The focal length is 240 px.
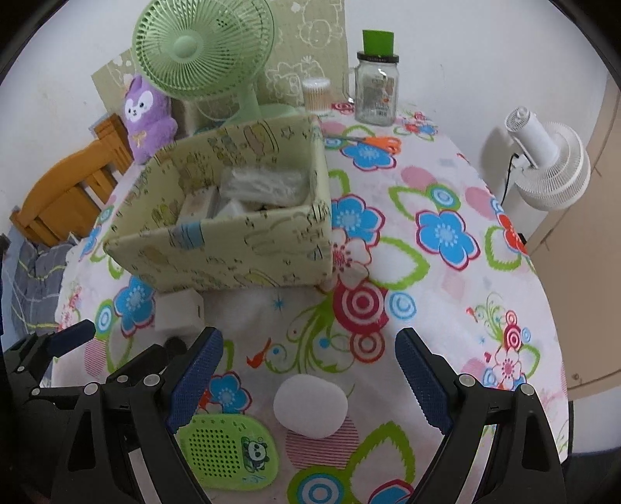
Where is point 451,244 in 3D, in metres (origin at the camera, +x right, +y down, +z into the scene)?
(0.157, -0.024, 0.230)

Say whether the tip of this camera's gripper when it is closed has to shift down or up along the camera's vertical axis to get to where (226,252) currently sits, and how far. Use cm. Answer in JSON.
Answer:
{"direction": "up", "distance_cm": 4.6}

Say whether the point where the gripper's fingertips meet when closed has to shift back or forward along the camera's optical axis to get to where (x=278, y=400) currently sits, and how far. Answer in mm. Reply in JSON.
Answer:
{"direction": "forward", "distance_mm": 29}

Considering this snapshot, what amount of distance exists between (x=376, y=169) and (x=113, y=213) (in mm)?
474

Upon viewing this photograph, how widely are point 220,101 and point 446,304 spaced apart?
0.573 m

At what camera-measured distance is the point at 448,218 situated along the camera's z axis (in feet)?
0.814

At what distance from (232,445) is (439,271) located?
0.814 ft

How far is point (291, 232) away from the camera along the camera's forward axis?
0.494 feet

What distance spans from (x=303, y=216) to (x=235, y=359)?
13.8cm

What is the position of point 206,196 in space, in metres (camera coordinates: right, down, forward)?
(-0.126, -0.085, 0.268)

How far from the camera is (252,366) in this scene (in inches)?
7.42

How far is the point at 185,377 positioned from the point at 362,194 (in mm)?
267

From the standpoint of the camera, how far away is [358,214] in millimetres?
262

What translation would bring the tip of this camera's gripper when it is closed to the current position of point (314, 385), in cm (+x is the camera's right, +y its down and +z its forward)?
(0.3, 5.2, 3.1)

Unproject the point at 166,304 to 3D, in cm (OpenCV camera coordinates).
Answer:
(-13.8, 3.8, 20.0)

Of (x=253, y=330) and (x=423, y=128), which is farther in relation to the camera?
(x=423, y=128)

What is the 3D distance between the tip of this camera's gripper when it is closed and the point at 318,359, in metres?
0.071

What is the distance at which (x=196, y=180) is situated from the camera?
27.3 centimetres

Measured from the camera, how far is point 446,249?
227 millimetres

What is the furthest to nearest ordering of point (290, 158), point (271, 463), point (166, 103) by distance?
point (166, 103) → point (290, 158) → point (271, 463)

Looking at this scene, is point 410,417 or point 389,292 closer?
point 410,417

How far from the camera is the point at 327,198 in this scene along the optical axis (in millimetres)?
146

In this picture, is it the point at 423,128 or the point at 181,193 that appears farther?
the point at 423,128

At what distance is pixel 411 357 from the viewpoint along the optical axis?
0.092 m

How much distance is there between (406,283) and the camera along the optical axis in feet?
0.698

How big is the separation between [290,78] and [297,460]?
2.020ft

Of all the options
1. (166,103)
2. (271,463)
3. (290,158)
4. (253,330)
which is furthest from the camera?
(166,103)
